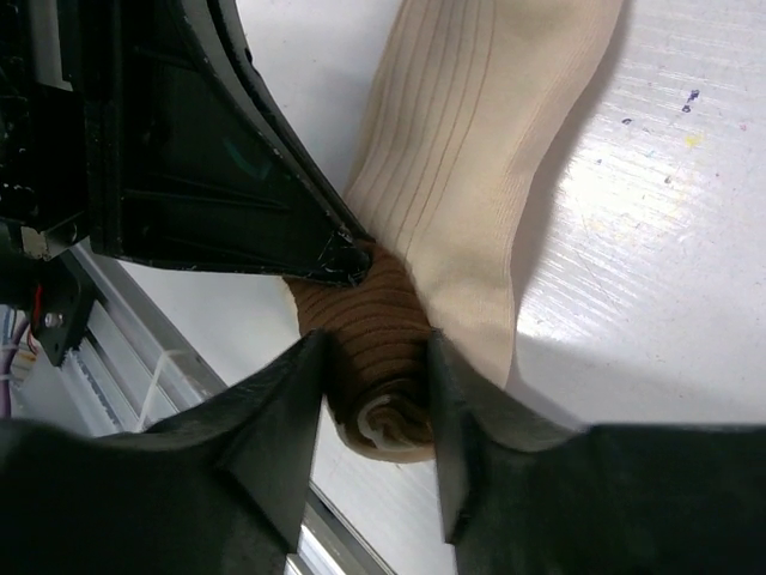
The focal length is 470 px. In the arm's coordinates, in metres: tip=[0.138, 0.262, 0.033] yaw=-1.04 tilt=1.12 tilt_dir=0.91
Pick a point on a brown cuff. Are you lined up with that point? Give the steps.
Brown cuff: at (376, 389)
Where the gripper would land if lowered straight down: (375, 343)
Error right in the picture ≈ 0.006 m
Error up in the picture ≈ -0.014 m
Picture right, in the arm's axes = (cos(yaw), sin(yaw)) = (cos(-1.04), sin(-1.04)) = (0.506, -0.862)
Picture up, in the arm's axes = (-sin(yaw), cos(yaw)) = (0.862, 0.506)
Move = error right × picture right + error up × picture up = 0.006 × (0.506, -0.862) + (-0.014) × (0.862, 0.506) = (-0.009, -0.012) m
Target = tip + move = (0.138, 0.262) + (-0.009, -0.012) = (0.129, 0.250) m
Distance to move = √((-0.009)² + (-0.012)²) = 0.015 m
Lined up (within 0.02 m)? 0.015 < 0.02, so yes
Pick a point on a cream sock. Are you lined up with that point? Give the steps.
Cream sock: at (480, 78)
Where the gripper would land if lowered straight down: (375, 343)
Error right in the picture ≈ 0.026 m
Error up in the picture ≈ 0.093 m
Picture right, in the arm's axes = (cos(yaw), sin(yaw)) = (cos(-1.04), sin(-1.04)) = (0.506, -0.862)
Picture up, in the arm's axes = (-sin(yaw), cos(yaw)) = (0.862, 0.506)
Move = error right × picture right + error up × picture up = 0.026 × (0.506, -0.862) + 0.093 × (0.862, 0.506) = (0.093, 0.025) m
Target = tip + move = (0.138, 0.262) + (0.093, 0.025) = (0.231, 0.287) m
Distance to move = √(0.093² + 0.025²) = 0.096 m
Lined up (within 0.02 m)? 0.096 ≥ 0.02, so no
